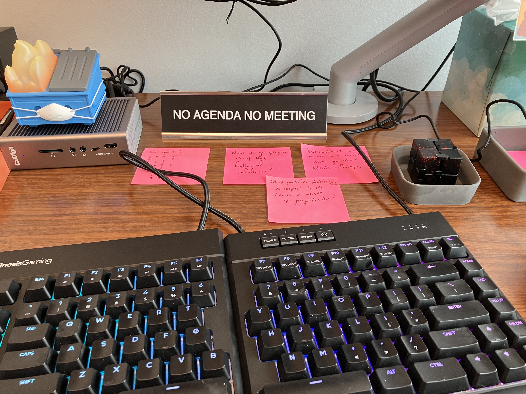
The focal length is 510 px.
Please identify which of the arrow key near column 480, row 370 and the pink sticky note near column 305, row 200 is nearest the camera. Use a full sentence.
For the arrow key near column 480, row 370 versus the pink sticky note near column 305, row 200, closer to the camera is the arrow key.

how far apart the pink sticky note near column 305, row 200 and the keyboard keycap near column 457, row 316
Use a full sentence.
The pink sticky note near column 305, row 200 and the keyboard keycap near column 457, row 316 are 17.3 centimetres apart.

How far off is point column 237, row 7 from whoever took this picture? Use a full sentence.
Seen from the camera, point column 237, row 7 lies at a depth of 60.2 centimetres.

Do you think point column 152, row 217 or point column 13, row 317 is closer to the camera? Use a full sentence.
Of point column 152, row 217 and point column 13, row 317, nearest the camera position is point column 13, row 317.

distance the arrow key near column 480, row 370 and point column 237, row 7
Use a full sentence.
Going straight from the arrow key near column 480, row 370 to point column 237, row 7 covers 47.2 centimetres.

I'm checking: the keyboard keycap near column 457, row 316 further than 20 centimetres from the camera?
Yes

Roughly how far is point column 440, row 335 from point column 13, row 317 in the actual scene? Use a full sentence.
Measured point to point, point column 440, row 335 and point column 13, row 317 are 26.5 centimetres apart.

Depth reading at point column 440, row 335? Use a full sentence.
The camera sees point column 440, row 335 at a depth of 30.9 centimetres.

